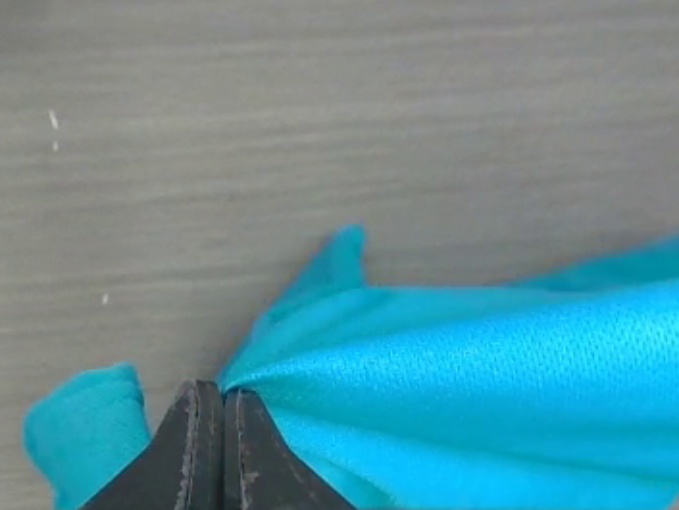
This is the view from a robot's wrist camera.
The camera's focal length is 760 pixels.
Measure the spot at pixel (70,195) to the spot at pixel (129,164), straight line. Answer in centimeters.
The distance of the spot at pixel (70,195) from the spot at pixel (129,164) is about 4.1 centimeters.

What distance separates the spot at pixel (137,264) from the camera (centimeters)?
Relative to the camera, the spot at pixel (137,264) sits at a depth of 44.0 centimeters.

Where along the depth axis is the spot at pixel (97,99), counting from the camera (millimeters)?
The distance from the camera to the spot at pixel (97,99) is 463 millimeters.

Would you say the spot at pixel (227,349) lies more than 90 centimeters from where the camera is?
Nope

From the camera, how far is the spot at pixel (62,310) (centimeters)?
From where the picture was taken, the spot at pixel (62,310) is about 42.4 centimeters away.

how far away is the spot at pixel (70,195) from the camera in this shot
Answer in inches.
Along the camera's viewing axis, the spot at pixel (70,195) is 17.5 inches out.

